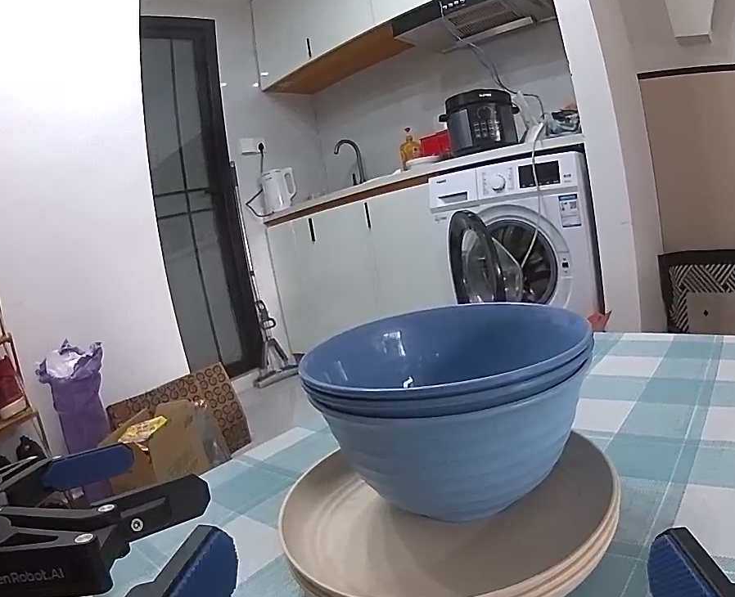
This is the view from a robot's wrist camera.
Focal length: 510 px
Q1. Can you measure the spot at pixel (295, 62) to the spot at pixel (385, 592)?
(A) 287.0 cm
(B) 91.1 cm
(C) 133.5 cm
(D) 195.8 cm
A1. A

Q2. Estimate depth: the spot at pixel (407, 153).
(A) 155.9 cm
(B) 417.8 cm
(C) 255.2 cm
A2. C

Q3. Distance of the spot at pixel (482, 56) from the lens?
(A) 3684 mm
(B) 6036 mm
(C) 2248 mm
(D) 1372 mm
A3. C

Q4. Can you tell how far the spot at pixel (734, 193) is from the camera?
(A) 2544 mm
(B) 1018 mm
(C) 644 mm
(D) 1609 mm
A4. D

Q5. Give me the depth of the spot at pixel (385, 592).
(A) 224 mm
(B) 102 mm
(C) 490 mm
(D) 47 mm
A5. A

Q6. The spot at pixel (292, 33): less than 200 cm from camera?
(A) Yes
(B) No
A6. B

